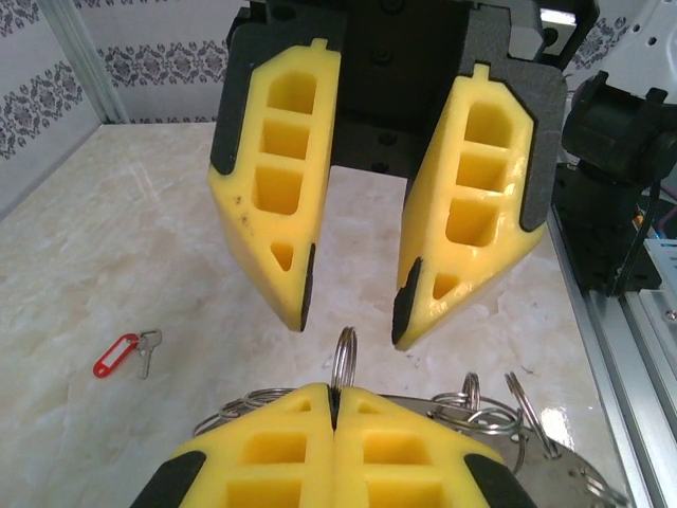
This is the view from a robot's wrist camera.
the table at pixel 127,243 camera distance: 505 mm
pixel 122,312 z distance from camera: 428 mm
distance from camera to pixel 551,55: 120 mm
depth to pixel 167,223: 526 mm
farther one between pixel 585,456 and pixel 664,225: Pixel 664,225
camera-to-pixel 259,34 distance: 98 mm
depth to pixel 331,465: 62 mm
